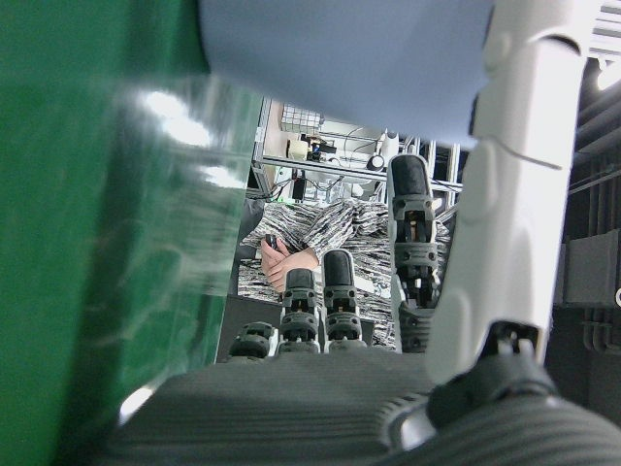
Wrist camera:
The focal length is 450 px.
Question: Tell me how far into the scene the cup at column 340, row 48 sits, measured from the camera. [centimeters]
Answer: 22.7

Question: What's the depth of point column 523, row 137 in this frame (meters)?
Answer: 0.100

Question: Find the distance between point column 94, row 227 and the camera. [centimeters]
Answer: 15.1

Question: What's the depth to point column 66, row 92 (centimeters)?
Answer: 12.4

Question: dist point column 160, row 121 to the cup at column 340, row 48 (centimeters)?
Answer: 9.8

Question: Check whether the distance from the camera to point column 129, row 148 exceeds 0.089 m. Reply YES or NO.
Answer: YES

